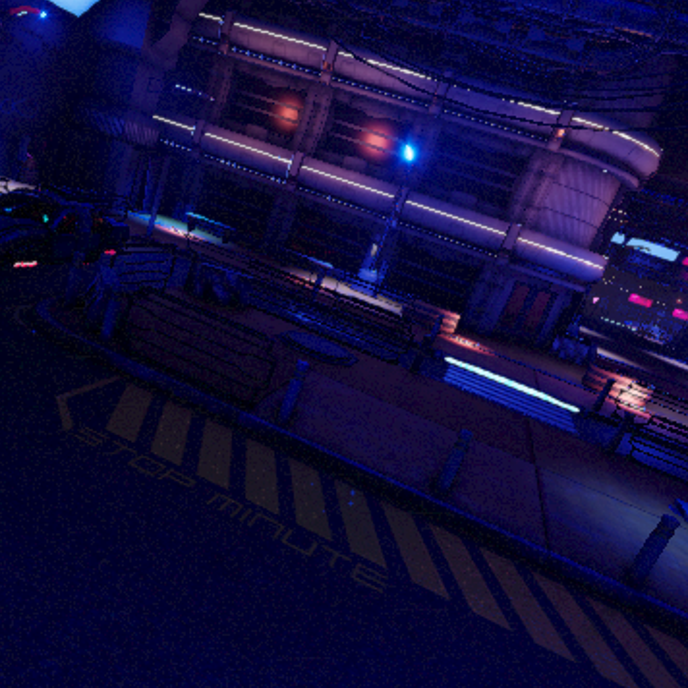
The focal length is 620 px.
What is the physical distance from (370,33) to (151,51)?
9.38 m

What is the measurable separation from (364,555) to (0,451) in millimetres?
4483

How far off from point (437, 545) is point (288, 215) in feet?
76.4

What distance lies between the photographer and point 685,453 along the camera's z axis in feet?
65.4

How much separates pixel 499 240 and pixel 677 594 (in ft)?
63.4

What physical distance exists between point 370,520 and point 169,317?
736 cm

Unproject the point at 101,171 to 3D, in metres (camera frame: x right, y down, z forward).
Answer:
(-10.68, -7.48, 26.47)

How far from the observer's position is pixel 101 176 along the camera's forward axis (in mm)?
26513

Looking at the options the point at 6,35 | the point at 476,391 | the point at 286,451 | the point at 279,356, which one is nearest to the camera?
the point at 286,451

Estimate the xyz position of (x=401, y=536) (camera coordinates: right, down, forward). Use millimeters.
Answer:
(722, 2603, 8280)

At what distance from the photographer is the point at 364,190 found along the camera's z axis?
2789 cm

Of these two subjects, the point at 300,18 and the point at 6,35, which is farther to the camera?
the point at 300,18

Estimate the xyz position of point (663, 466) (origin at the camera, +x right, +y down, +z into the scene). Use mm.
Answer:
(8312, 3354, 17520)

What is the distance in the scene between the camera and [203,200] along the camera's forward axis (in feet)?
101

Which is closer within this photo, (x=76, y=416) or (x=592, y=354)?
(x=76, y=416)

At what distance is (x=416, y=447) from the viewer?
11292 mm

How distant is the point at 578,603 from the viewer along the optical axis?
27.4ft

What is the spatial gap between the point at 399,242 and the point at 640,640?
74.1 feet

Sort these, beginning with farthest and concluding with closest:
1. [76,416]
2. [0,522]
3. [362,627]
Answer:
[76,416] → [362,627] → [0,522]

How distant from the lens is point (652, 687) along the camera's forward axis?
7142mm

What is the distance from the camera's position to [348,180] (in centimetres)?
2801

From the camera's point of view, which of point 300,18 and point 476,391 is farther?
point 300,18

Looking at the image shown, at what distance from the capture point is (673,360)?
2030 inches
